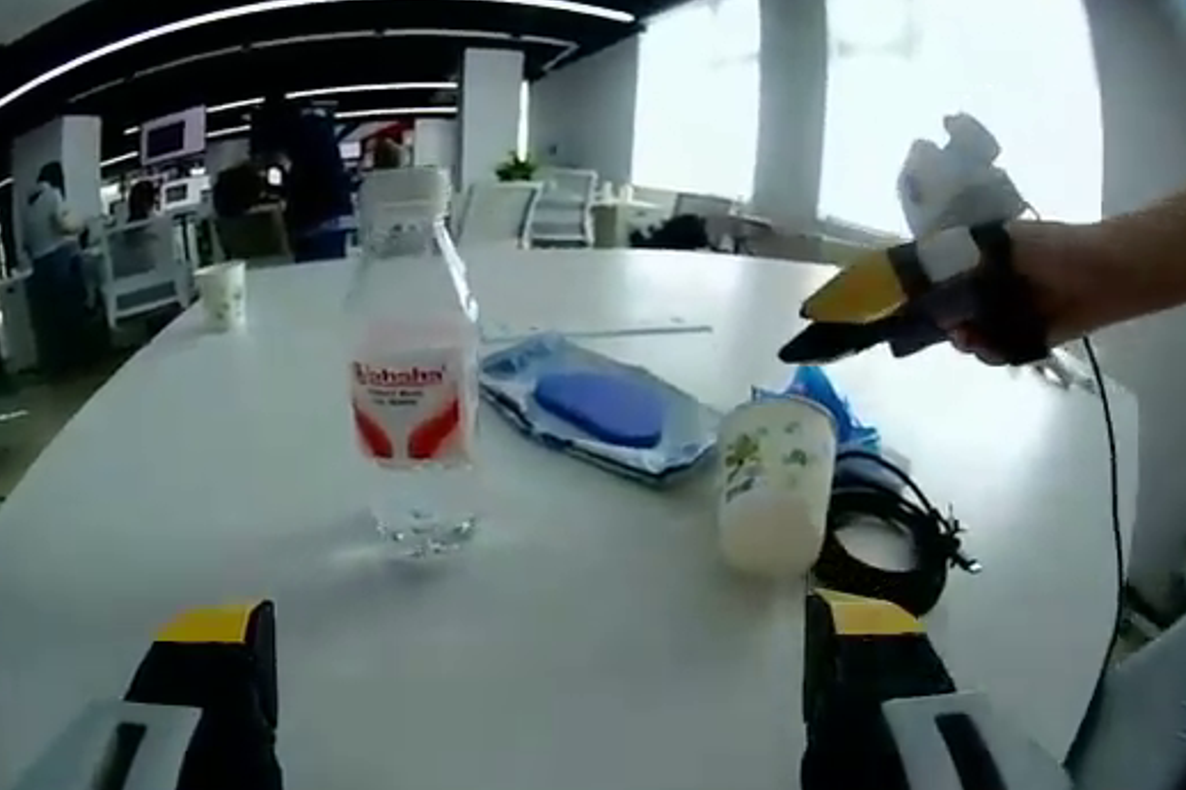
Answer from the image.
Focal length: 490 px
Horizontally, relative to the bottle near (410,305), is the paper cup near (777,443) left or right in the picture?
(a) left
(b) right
b
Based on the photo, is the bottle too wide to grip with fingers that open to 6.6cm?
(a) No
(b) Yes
a
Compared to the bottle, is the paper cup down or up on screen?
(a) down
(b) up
a
